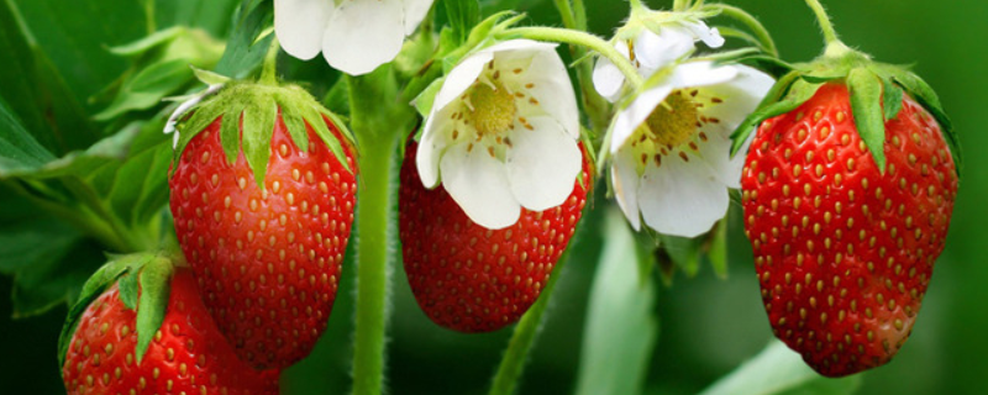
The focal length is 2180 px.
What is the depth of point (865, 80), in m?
0.314
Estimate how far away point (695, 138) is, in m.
0.331
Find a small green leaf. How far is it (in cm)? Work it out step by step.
Pixel: (152, 301)
Opposite edges: (138, 363), (161, 258)
Apparent span = √((161 − 138)² + (363 − 258)²) = 107 px
Real span ≈ 1.6 cm
Distance from the camera = focal length × real span ÷ apparent span = 2180 × 1.6 ÷ 107 = 32.6 cm
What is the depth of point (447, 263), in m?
0.322
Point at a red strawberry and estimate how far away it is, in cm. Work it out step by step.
Pixel: (845, 227)
Opposite edges: (840, 375), (847, 89)
Apparent span = √((847 − 840)² + (375 − 89)²) = 286 px
Real span ≈ 4.1 cm
Distance from the camera = focal length × real span ÷ apparent span = 2180 × 4.1 ÷ 286 = 31.3 cm
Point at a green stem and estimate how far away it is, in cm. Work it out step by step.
Pixel: (582, 42)
Opposite edges: (509, 29), (642, 80)
Apparent span = √((642 − 509)² + (80 − 29)²) = 142 px
Real span ≈ 2.0 cm
Distance from the camera = focal length × real span ÷ apparent span = 2180 × 2.0 ÷ 142 = 30.7 cm
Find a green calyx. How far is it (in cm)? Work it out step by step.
Pixel: (259, 121)
Opposite edges: (182, 119), (345, 126)
Apparent span = √((345 − 182)² + (126 − 119)²) = 163 px
Real span ≈ 2.3 cm
Distance from the camera = focal length × real span ÷ apparent span = 2180 × 2.3 ÷ 163 = 30.8 cm
